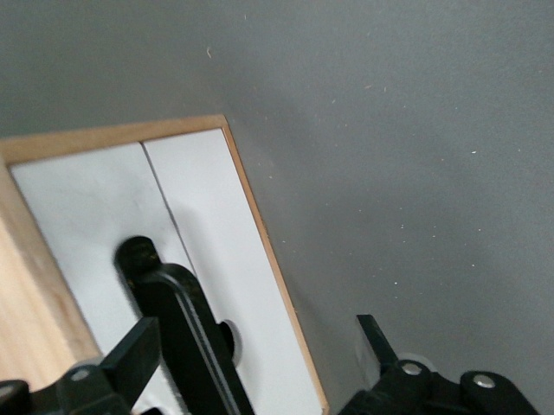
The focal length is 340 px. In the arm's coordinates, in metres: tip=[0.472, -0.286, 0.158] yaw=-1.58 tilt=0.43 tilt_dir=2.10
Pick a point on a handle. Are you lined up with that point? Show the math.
Handle: at (187, 329)
Where the gripper would land: (334, 225)
Offset right in the image ≈ -0.046 m
Offset up in the image ≈ -0.009 m
Image right, in the arm's axes = (cos(yaw), sin(yaw)) = (cos(-1.58), sin(-1.58)) = (-0.009, -1.000)
Image up, in the arm's axes = (-sin(yaw), cos(yaw)) = (1.000, -0.009)
Move = offset right × image right + offset up × image up = -0.046 × (-0.009, -1.000) + (-0.009) × (1.000, -0.009) = (-0.009, 0.046) m
New position = tip + move = (0.472, -0.286) + (-0.009, 0.046) = (0.463, -0.240) m
Length of the move = √((-0.009)² + 0.046²) = 0.047 m
Lined up (within 0.02 m)? 0.047 ≥ 0.02, so no
